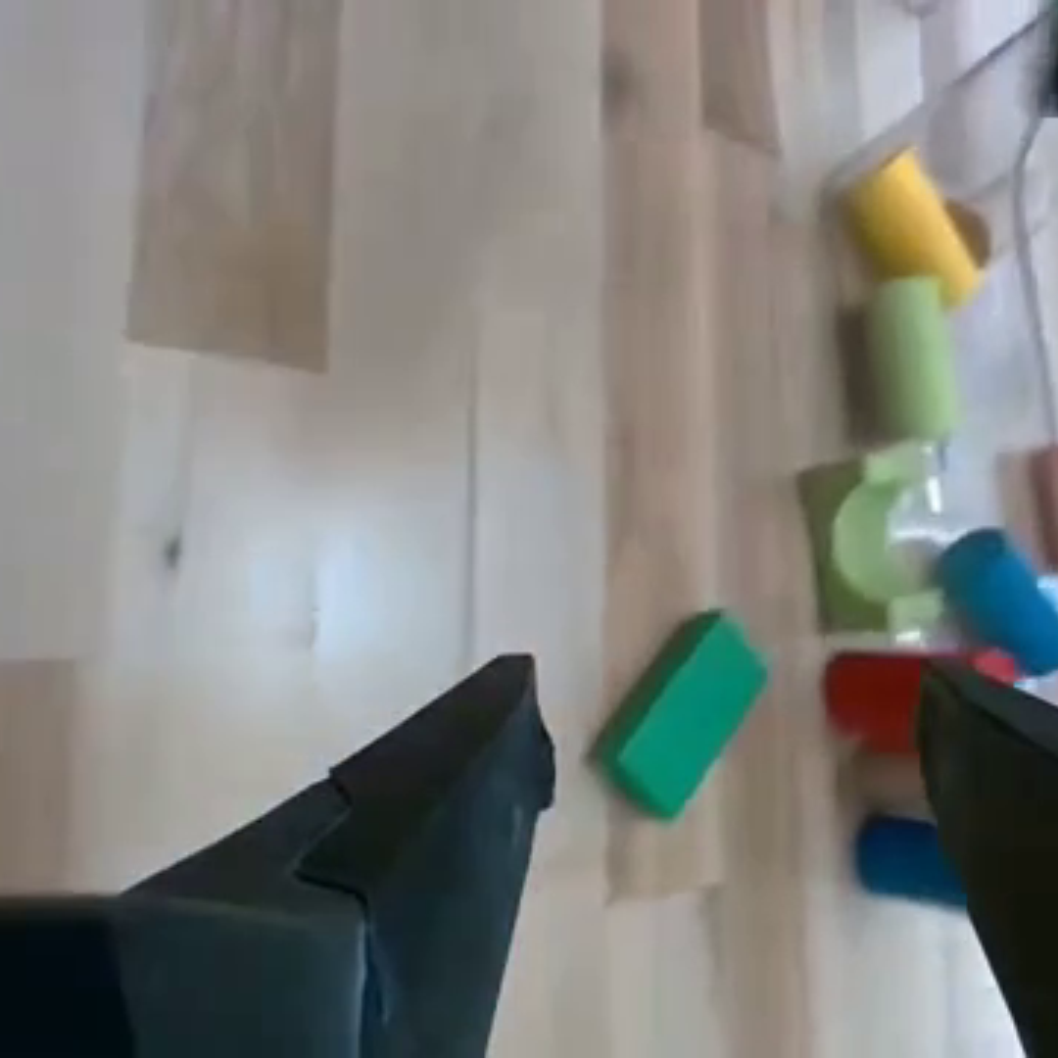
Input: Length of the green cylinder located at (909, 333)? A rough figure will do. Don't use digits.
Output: Six centimetres
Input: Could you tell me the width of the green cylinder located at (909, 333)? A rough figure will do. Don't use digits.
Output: Three centimetres
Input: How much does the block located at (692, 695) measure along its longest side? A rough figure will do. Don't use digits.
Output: Six centimetres
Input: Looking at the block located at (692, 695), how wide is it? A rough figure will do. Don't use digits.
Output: Three centimetres
